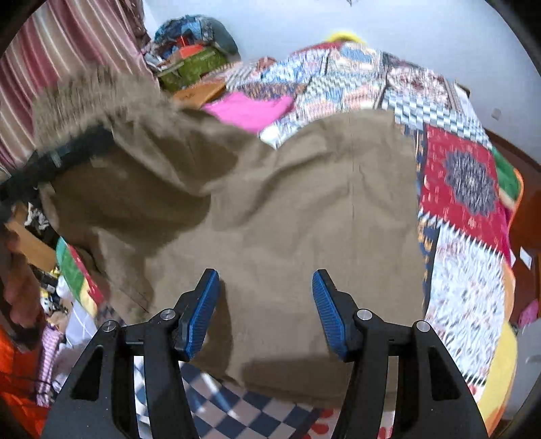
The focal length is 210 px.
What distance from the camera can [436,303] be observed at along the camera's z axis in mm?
134

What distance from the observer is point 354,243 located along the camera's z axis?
0.517 feet

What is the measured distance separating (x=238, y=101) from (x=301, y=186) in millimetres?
404

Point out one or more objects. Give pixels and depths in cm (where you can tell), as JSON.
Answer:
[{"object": "bed", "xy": [466, 236]}, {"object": "khaki pants", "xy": [287, 209], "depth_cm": 18.2}]

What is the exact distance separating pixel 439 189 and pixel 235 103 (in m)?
0.47

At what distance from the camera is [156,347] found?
5.5cm

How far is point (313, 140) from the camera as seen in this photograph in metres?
0.22

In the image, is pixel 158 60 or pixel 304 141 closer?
pixel 304 141

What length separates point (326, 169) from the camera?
0.656 ft

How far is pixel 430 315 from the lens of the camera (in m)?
0.13

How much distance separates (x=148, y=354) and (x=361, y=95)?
1.376 feet

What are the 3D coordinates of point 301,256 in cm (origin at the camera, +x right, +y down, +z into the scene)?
(2.8, 2.5, 15.8)

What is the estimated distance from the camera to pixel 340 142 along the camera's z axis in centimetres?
21.5

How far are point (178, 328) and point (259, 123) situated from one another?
396mm

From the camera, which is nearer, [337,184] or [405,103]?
[337,184]

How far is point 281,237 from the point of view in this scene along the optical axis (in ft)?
0.56

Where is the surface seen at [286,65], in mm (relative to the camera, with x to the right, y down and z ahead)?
(70, -528, 548)

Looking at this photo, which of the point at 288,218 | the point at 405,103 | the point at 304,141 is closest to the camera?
the point at 288,218
